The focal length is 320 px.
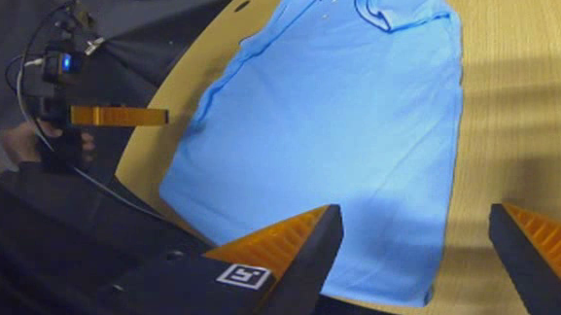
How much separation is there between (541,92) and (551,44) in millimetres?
67

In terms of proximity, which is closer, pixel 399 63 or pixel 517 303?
pixel 517 303

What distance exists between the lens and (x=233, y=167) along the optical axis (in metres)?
0.396

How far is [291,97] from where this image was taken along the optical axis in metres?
0.380

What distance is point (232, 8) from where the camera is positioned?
800mm

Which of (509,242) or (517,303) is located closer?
(509,242)

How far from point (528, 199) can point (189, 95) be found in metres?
0.620

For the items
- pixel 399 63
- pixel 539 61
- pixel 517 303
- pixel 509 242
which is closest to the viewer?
pixel 509 242

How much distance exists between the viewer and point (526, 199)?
0.531 feet

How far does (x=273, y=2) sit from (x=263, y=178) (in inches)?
19.51

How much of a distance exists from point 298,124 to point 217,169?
0.465 ft

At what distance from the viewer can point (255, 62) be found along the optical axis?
1.618 ft

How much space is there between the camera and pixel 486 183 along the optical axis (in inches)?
7.39

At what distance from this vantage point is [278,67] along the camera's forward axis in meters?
0.437

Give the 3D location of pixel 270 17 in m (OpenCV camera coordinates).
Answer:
(-0.038, -0.313, 0.584)

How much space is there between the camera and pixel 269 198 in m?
0.329

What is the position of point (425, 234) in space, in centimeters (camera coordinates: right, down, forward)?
(9.9, 6.9, 20.5)

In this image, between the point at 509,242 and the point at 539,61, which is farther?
the point at 539,61

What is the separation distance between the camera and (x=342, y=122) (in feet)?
1.002

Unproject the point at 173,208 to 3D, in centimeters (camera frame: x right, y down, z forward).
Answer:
(-16.7, 9.1, 45.2)

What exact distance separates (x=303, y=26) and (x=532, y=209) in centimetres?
43.0

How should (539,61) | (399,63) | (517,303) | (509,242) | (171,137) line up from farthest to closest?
(171,137) → (399,63) → (539,61) → (517,303) → (509,242)

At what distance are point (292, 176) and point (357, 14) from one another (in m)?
0.267
